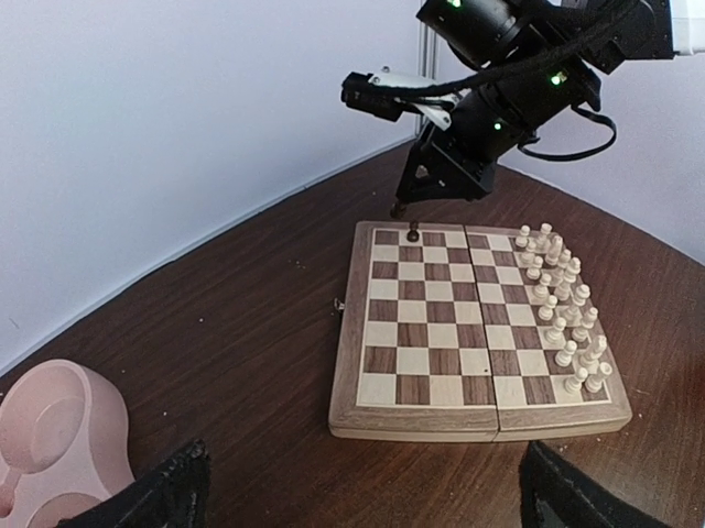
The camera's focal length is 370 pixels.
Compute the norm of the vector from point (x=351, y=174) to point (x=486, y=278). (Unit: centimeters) 34.6 cm.
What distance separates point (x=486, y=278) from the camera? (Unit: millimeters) 410 mm.
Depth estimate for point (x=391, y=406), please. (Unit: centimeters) 29.9 cm.
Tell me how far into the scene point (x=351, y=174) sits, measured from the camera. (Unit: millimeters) 653 mm.
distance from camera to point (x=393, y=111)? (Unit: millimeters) 281 mm.
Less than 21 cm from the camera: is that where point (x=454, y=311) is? No.
